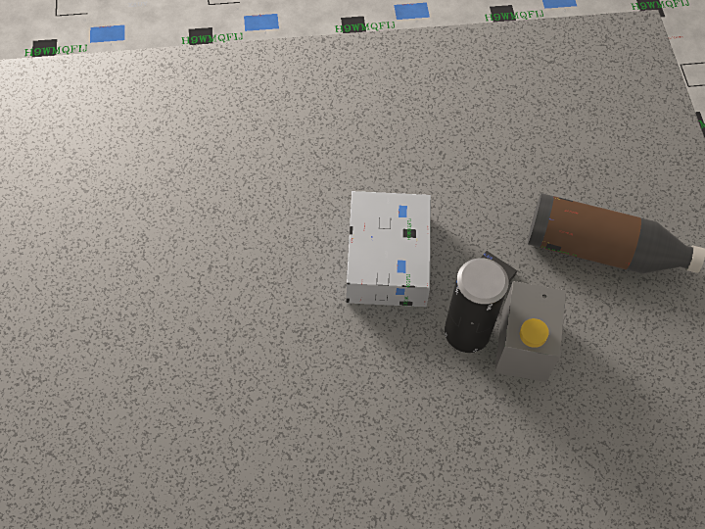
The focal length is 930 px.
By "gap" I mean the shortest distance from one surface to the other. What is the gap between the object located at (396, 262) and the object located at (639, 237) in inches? 4.6
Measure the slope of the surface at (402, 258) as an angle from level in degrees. 0
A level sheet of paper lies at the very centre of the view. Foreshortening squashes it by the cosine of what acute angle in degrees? 29
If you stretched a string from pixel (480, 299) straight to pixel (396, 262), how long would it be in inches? 5.7
